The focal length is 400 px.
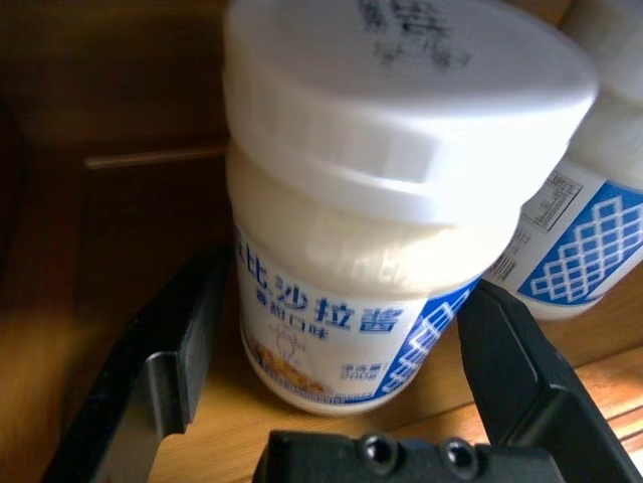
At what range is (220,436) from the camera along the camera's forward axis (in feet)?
0.34

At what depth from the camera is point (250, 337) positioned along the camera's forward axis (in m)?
0.10

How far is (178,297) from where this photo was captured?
81 mm

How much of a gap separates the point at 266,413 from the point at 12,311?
87 millimetres

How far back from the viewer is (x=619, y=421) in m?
0.12

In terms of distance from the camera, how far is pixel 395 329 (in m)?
0.07

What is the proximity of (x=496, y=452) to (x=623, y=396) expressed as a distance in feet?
0.31

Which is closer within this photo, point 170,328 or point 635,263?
point 170,328

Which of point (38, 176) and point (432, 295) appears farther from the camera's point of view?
point (38, 176)

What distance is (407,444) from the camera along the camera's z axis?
6.2 centimetres

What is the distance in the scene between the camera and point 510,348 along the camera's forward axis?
0.265 feet

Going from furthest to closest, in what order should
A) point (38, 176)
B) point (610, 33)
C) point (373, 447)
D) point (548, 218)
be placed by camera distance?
point (38, 176)
point (548, 218)
point (610, 33)
point (373, 447)

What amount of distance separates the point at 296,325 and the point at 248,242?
0.063 feet

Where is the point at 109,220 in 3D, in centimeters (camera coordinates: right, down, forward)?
(-8.3, -0.9, 15.4)

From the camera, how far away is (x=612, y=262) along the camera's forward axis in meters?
0.12

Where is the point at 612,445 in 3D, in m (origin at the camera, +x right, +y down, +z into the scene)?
(0.049, 0.034, 0.065)
